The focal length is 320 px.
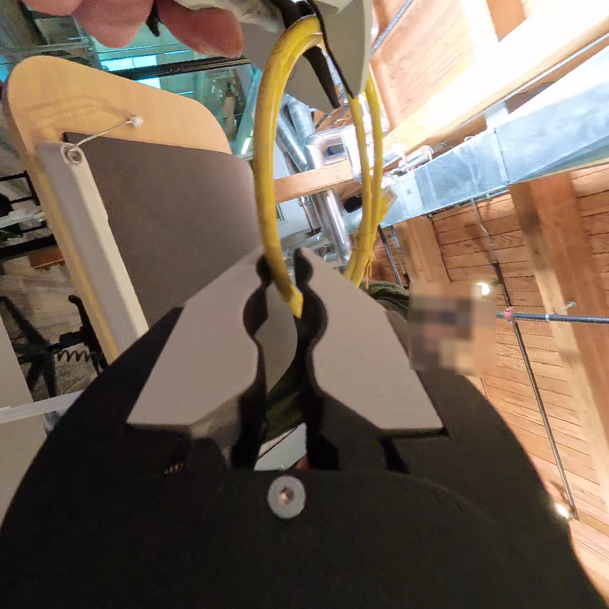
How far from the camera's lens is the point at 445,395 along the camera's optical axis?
0.07 meters

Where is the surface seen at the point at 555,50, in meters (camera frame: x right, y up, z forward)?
(1.201, 1.226, 1.515)

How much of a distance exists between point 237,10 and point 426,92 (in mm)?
3467

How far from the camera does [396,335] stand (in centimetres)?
8.9

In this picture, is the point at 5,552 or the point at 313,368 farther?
the point at 313,368

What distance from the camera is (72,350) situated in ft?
7.54

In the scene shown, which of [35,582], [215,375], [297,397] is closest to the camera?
[35,582]

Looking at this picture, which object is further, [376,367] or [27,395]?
[27,395]

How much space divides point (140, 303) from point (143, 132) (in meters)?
0.15

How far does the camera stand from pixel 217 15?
0.328 ft

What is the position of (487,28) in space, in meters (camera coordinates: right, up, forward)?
(1.146, 1.742, 1.939)

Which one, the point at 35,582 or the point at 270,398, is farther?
the point at 270,398

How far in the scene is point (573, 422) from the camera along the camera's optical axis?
9.355 ft

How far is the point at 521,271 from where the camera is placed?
106.67 inches

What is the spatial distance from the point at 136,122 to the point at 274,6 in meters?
0.19

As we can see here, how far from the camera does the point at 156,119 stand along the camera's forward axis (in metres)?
0.27

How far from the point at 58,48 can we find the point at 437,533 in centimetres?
535.6

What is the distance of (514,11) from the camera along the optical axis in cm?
198.3

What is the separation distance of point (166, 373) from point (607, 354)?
3011 millimetres

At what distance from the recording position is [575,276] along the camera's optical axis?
216.9 centimetres

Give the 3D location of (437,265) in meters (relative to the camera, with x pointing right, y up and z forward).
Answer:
(1.355, 0.415, 3.355)

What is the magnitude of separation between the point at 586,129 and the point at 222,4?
1.77m

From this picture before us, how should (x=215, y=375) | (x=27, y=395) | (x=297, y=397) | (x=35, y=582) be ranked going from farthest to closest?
(x=297, y=397) > (x=27, y=395) > (x=215, y=375) > (x=35, y=582)
